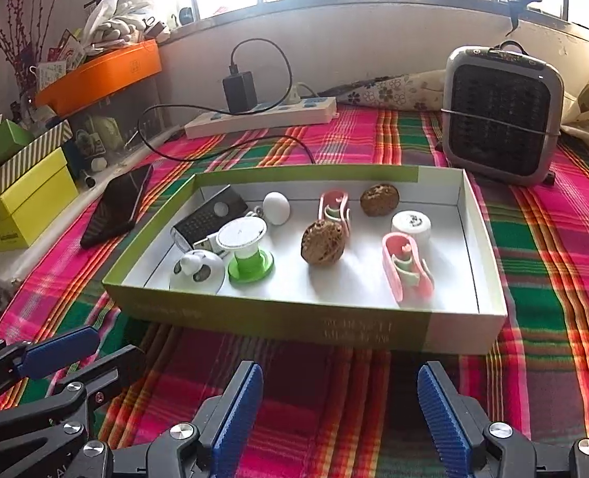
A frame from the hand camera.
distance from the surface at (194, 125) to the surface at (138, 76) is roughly 7.0 in
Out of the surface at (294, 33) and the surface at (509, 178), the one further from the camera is the surface at (294, 33).
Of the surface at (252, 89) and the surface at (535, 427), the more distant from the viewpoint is the surface at (252, 89).
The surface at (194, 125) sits 20.3 in from the camera.
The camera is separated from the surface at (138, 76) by 19.9 in.
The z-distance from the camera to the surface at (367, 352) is 6.2 in.
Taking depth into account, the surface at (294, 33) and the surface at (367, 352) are 22.0 in apart.
